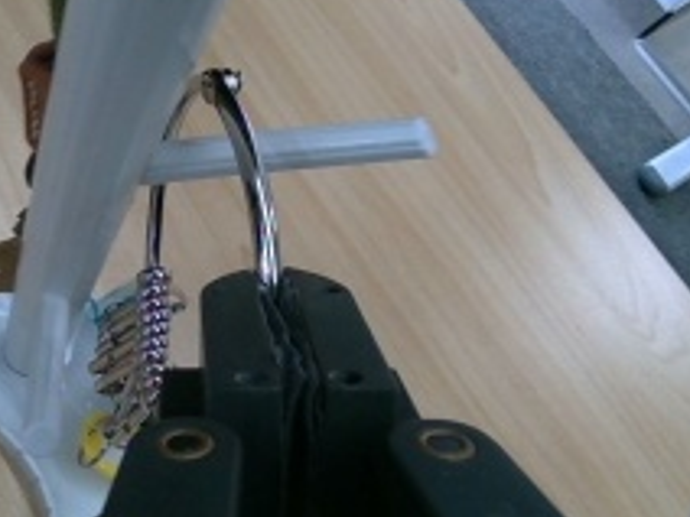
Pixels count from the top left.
Q1. Is the surface at (69,73) at less than 22 centimetres from the camera?
A1. Yes

Q2. Which one is deeper in the image, the surface at (532,79) or the surface at (473,24)? Reply in plain English.
A2. When the surface at (473,24) and the surface at (532,79) are compared by camera distance, the farther is the surface at (532,79).

Q3. Between the surface at (473,24) and the surface at (69,73), how far is it? I need it in cm. Reply in plain English.
A3. The distance separating the surface at (69,73) and the surface at (473,24) is roughly 35.3 centimetres.

Q4. distance from camera to the surface at (620,21)? I need it in cm. Reply in plain English.
A4. The camera sees the surface at (620,21) at a depth of 173.5 centimetres.

Q5. Please compute the straight-line distance between the surface at (652,365) and the surface at (304,112). I need it in cm. Reply in plain English.
A5. The distance separating the surface at (652,365) and the surface at (304,112) is roughly 20.8 centimetres.

